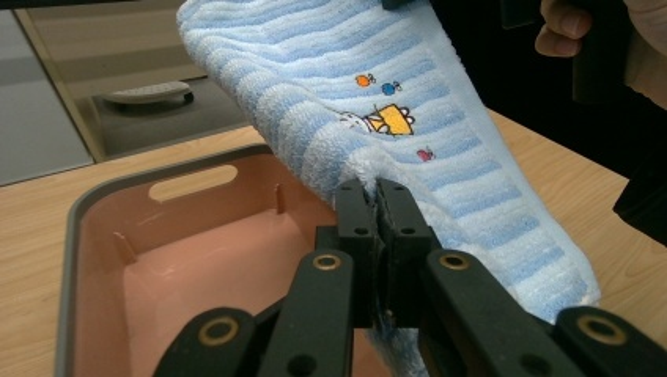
What is the depth value of point column 342, row 220 (centimeters)? Answer: Approx. 8.7 cm.
Is the gap between the camera and point column 290, row 176 smaller than 67 cm? Answer: Yes.
How far is point column 210, row 307 to point column 290, row 176 (centimeters)? Answer: Approx. 14.5 cm.
If I'm looking through this camera, how far away is point column 313, row 275 (centimeters)? Answer: Approx. 6.6 cm.
Okay, point column 425, row 234 versus point column 210, row 307: which one's closer to the camera? Answer: Point column 425, row 234.
How far into the scene is point column 112, row 46, counting from the camera (centimeters)? Answer: Approx. 116.2 cm.
Let me know the depth of point column 70, row 157. [centimeters] Answer: Approx. 125.2 cm.
Measure how far point column 342, row 220 and point column 112, row 46 are from each other. [centimeters] Answer: Approx. 140.9 cm.
